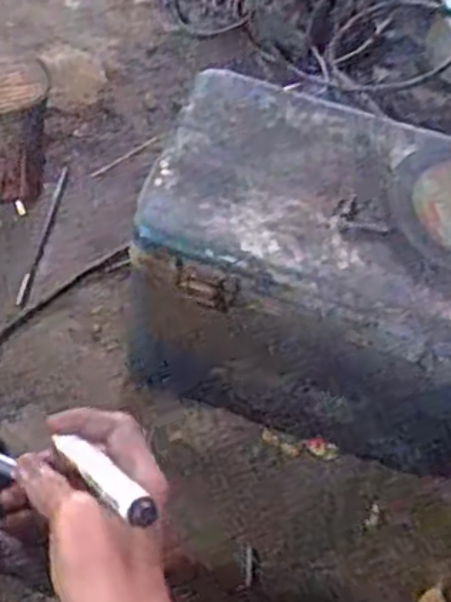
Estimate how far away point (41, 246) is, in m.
1.407
